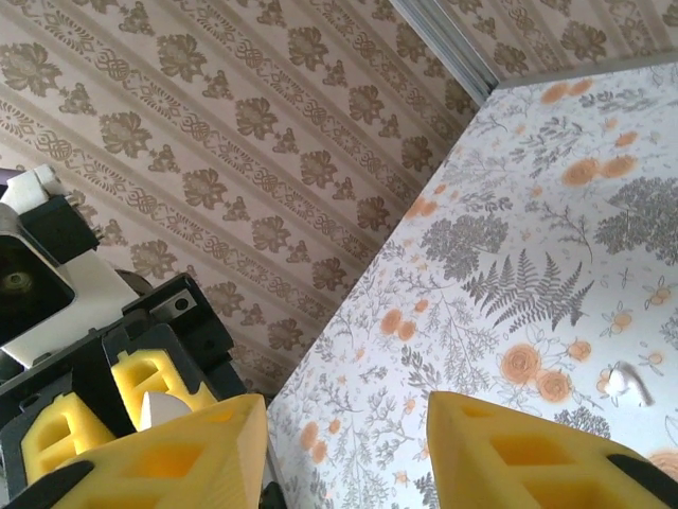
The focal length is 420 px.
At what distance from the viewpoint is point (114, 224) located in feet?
2.085

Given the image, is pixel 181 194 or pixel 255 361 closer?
pixel 181 194

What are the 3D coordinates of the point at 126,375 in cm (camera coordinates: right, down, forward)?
(-7.9, 4.5, 15.1)

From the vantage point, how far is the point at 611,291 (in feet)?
1.235

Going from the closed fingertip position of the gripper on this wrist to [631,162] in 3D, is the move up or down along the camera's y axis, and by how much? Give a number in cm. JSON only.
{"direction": "up", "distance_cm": 13.2}

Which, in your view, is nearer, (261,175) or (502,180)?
(502,180)

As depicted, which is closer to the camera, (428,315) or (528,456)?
(528,456)

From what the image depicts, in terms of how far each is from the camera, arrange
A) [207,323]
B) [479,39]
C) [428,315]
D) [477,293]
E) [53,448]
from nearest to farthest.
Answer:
[53,448] → [207,323] → [477,293] → [428,315] → [479,39]

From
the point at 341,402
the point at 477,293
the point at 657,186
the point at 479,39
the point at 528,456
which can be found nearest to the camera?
the point at 528,456

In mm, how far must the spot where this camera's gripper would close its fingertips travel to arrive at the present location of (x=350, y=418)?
491

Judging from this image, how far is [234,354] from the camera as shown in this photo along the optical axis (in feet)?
2.491

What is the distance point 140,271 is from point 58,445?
0.580m

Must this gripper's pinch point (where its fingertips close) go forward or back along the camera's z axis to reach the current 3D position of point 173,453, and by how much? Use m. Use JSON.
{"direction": "back", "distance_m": 0.021}

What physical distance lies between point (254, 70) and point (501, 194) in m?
0.422

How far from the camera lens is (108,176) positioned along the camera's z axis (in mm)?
616

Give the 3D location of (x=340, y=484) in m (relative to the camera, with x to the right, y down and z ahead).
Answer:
(-0.002, 0.279, 0.499)

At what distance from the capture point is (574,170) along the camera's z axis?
489 millimetres

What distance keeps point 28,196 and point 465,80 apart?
776 mm

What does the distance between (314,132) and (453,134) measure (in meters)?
0.284

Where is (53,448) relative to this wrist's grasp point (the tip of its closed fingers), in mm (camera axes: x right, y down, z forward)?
(-97, 28, 42)

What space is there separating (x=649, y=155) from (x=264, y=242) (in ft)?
1.818

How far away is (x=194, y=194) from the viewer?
66.7 centimetres

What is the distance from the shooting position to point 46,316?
15.5 centimetres

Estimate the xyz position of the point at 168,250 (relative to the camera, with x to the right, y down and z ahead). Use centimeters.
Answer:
(-28.3, -0.6, 67.5)

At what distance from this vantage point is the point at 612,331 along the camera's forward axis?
1.169ft

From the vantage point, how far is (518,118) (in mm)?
630

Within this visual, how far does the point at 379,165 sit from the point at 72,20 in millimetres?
509
